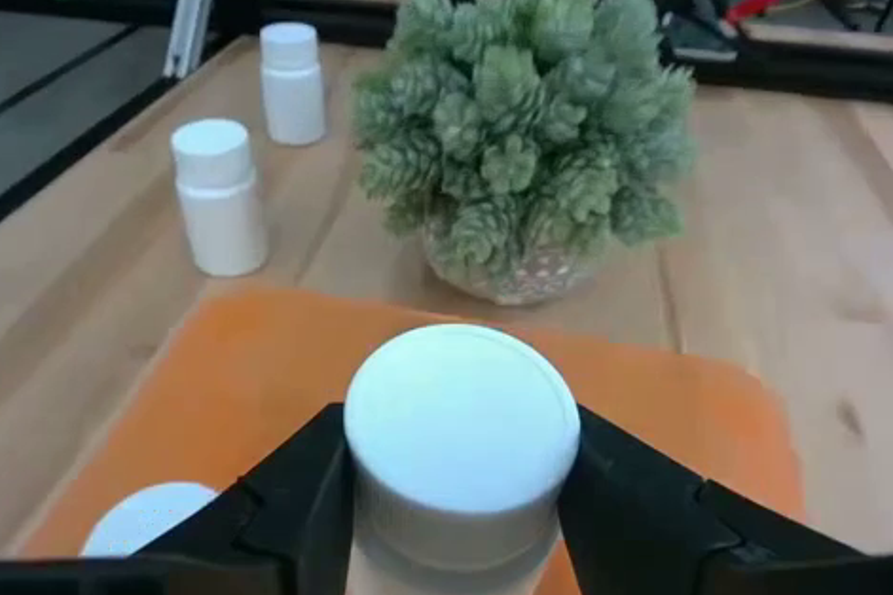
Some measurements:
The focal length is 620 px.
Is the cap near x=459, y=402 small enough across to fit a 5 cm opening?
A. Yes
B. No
A. Yes
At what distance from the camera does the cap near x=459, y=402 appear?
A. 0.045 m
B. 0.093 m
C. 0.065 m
B. 0.093 m
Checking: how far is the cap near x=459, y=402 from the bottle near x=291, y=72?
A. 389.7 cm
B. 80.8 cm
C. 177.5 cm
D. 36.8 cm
D. 36.8 cm
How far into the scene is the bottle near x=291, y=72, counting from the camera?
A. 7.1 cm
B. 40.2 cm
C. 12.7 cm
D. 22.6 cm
B. 40.2 cm
